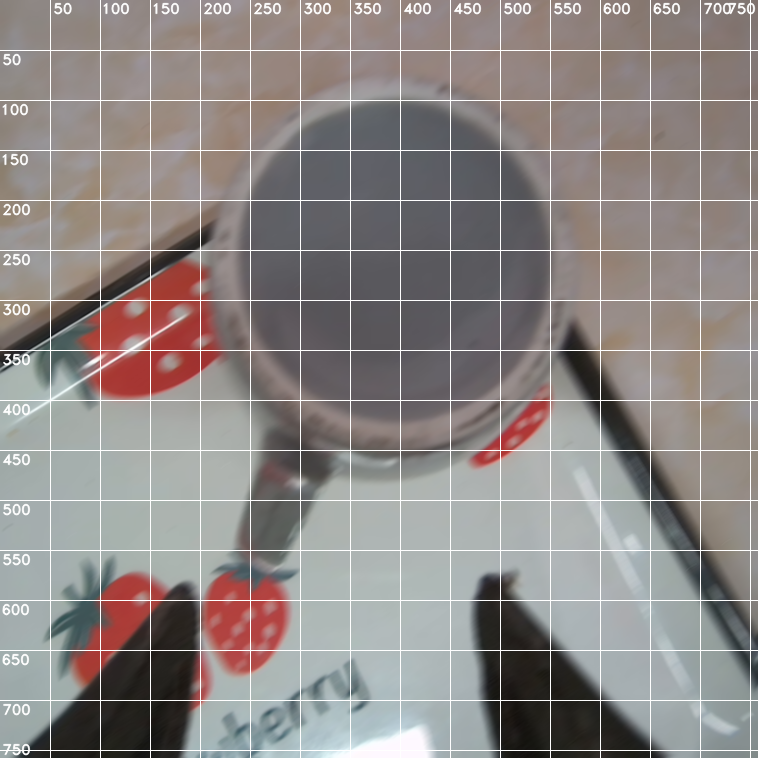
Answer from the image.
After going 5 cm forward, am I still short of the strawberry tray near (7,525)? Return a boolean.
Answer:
True
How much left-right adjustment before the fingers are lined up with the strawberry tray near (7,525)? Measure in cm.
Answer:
left: 12.7
